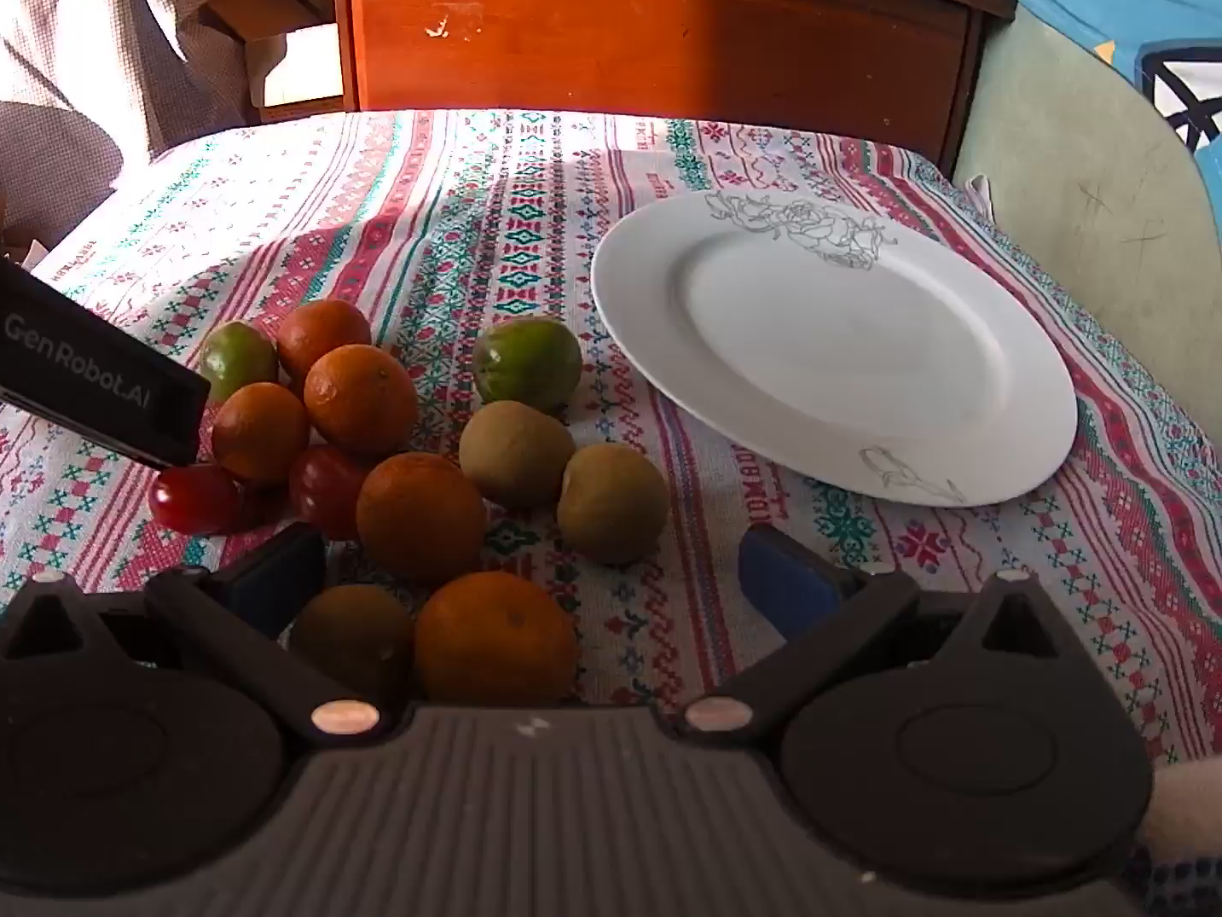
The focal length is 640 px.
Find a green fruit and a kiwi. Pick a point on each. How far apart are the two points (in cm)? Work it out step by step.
Green fruit: at (528, 360), depth ≈ 17.9 cm
Kiwi: at (613, 502), depth ≈ 14.1 cm
Gap in the image plane ≈ 3.9 cm
Depth gap = 17.9 - 14.1 = 3.8 cm
Straight-line distance = √(gap in the image plane² + depth gap²) = √(3.9² + 3.8²) = 5.4 cm
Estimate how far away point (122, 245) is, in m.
0.287
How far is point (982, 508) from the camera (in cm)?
15.9
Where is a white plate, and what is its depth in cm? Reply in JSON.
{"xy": [821, 333], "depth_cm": 22.2}
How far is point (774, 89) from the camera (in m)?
0.370
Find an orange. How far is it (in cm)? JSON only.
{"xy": [495, 641], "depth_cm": 11.0}
